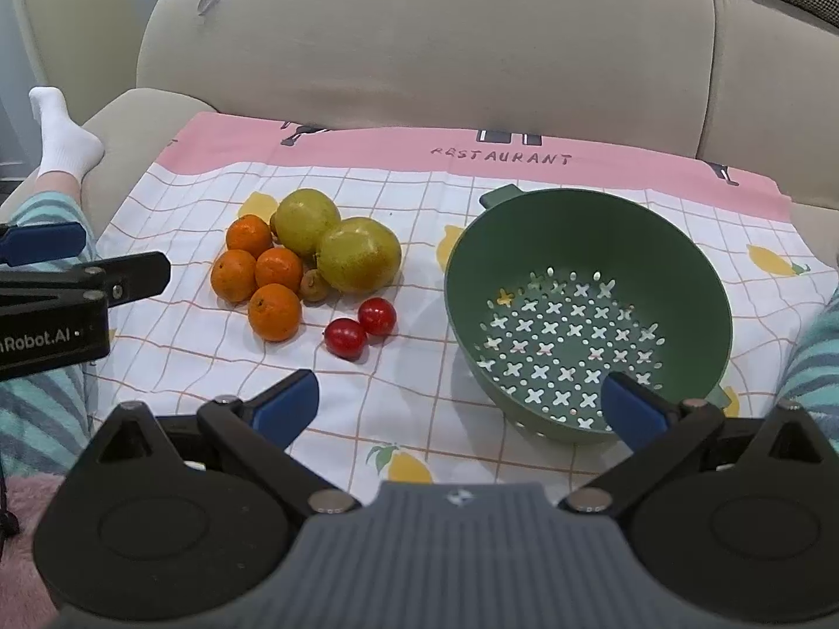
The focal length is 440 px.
**Is the pear seen at column 358, row 255 small enough across to fit a 4cm opening?**
No

**Need depth of the green colander seen at column 567, row 286 from the camera. No need to be exact.**
The camera is 37cm from the green colander seen at column 567, row 286.

**Give me the depth of the pear seen at column 358, row 255. No need to be exact.**
Depth: 33cm.

